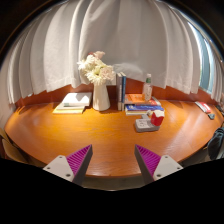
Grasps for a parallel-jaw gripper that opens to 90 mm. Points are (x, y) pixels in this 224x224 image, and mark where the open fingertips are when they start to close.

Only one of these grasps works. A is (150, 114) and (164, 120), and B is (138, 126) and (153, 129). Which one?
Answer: A

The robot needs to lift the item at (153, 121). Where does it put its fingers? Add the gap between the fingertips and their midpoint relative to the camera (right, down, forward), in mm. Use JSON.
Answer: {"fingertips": [[150, 113], [164, 117]], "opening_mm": 83, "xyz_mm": [238, 22, 418]}

